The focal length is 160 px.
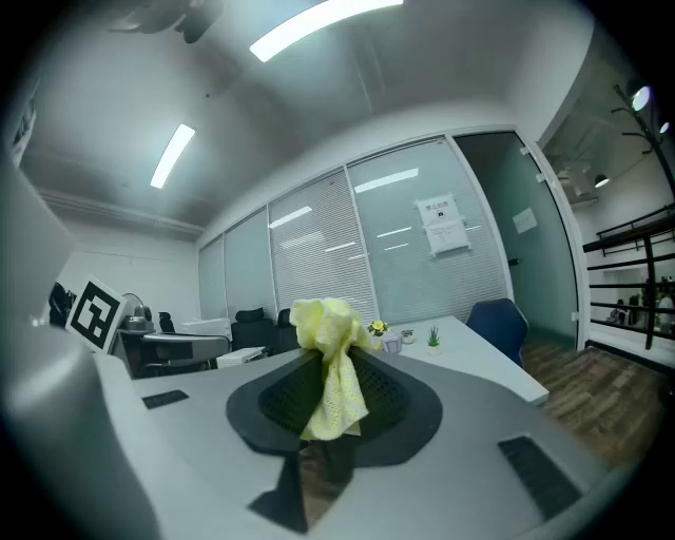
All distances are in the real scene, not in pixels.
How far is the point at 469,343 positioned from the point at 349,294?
39.60 inches

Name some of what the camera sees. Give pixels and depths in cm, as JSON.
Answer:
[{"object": "cloth", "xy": [328, 364], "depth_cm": 10.0}, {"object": "lamp", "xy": [393, 342], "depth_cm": 48.5}]

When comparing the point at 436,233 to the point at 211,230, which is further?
the point at 211,230

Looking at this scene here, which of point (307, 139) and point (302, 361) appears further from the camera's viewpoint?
point (307, 139)

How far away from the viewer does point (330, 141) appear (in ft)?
5.605

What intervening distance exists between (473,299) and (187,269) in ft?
14.554

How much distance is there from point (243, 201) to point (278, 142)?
3.580 ft

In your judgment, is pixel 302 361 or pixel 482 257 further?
pixel 482 257

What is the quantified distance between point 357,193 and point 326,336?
1631 mm

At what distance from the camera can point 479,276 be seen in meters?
1.014

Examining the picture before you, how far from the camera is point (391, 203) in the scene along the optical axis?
135.3 cm

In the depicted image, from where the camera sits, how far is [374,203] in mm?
1419

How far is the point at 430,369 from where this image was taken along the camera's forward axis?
0.212ft

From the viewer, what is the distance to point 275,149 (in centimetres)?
191.7

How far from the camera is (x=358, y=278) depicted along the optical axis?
1.422m

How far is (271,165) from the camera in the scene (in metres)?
2.127

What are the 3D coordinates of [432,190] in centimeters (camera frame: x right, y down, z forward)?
(86.1, -70.0, 120.5)

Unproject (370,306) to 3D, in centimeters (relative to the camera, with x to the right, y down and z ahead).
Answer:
(30.3, 32.5, 135.0)
